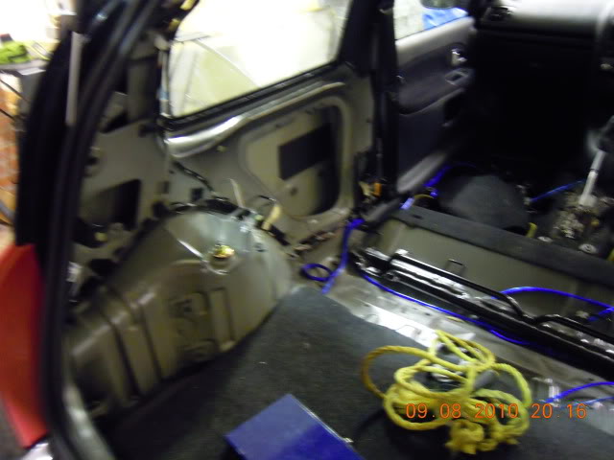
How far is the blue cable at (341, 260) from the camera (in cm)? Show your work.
Opposite edges: (362, 218), (313, 281)
Actual size ≈ 23.7 cm
Apparent size = √((362 - 313)² + (281 - 218)²) = 80 px
Focal length ≈ 500 px
Distance from the camera = focal length · actual size / apparent size = 500 · 23.7 / 80 = 148.1 cm
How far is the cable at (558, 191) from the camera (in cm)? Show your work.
Opposite edges: (527, 202), (583, 181)
Actual size ≈ 25.8 cm
Apparent size = √((583 - 527)² + (202 - 181)²) = 60 px
Distance from the camera = focal length · actual size / apparent size = 500 · 25.8 / 60 = 215.0 cm
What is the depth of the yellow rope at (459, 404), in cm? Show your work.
Opposite edges: (368, 352), (529, 427)
Actual size ≈ 35.3 cm
Apparent size = √((529 - 368)² + (427 - 352)²) = 178 px
Distance from the camera = focal length · actual size / apparent size = 500 · 35.3 / 178 = 99.2 cm
